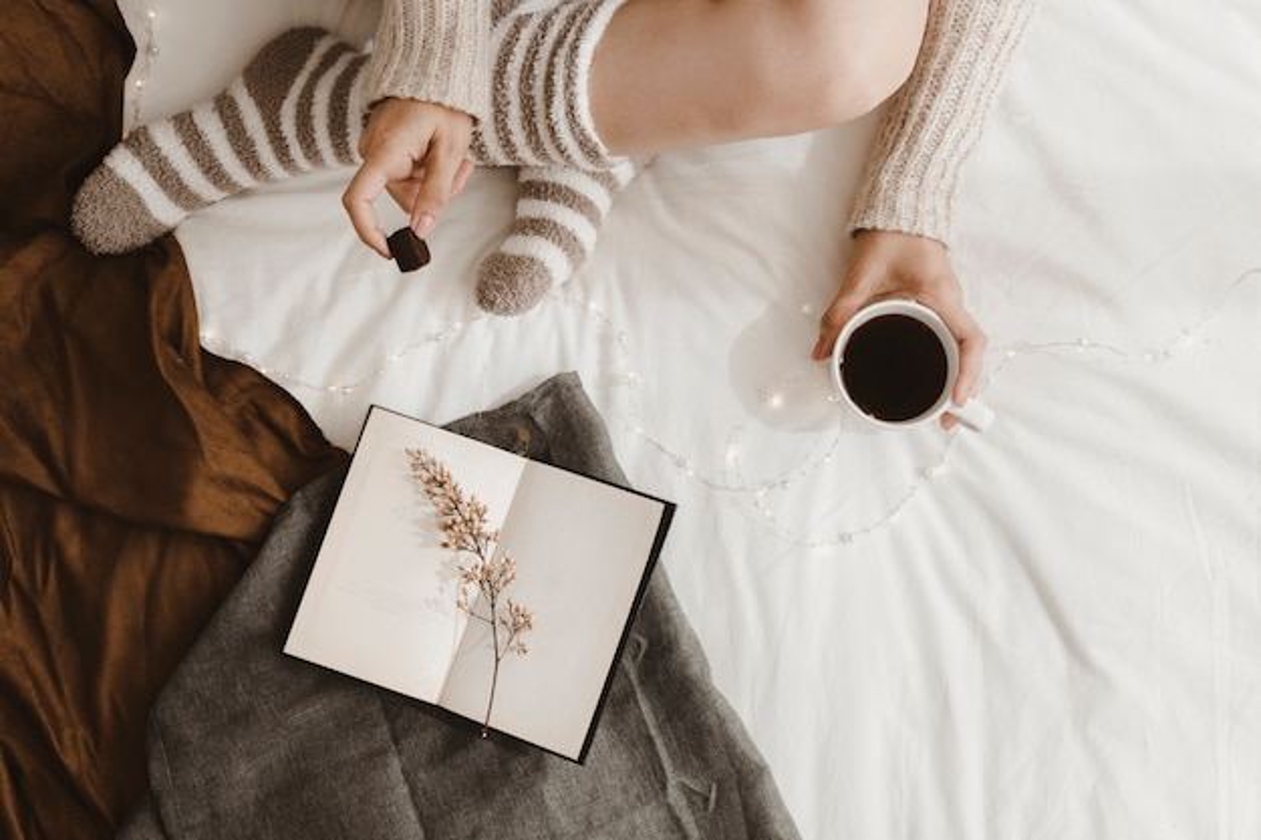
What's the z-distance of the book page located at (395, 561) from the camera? I'd say 106.0 cm.
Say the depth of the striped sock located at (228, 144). It's 110.9 cm away.
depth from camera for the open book 105.4 cm from the camera.
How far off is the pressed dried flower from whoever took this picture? Approximately 105.8 cm.
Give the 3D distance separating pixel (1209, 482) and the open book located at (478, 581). Straight line: 54.9 cm.
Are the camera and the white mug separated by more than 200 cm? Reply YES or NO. NO.
